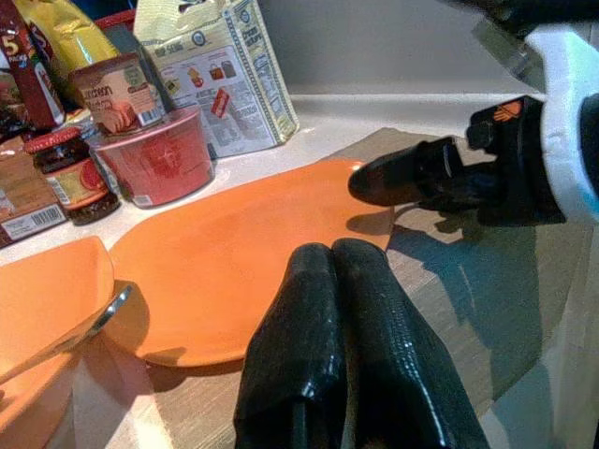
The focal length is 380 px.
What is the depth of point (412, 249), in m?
0.231
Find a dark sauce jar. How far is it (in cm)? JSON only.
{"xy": [69, 179], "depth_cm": 41.1}
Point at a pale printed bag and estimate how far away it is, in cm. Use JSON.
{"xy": [220, 70], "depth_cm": 44.0}
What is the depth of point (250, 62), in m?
0.437
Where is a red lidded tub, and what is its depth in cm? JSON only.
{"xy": [154, 153], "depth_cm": 39.1}
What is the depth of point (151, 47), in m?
0.452
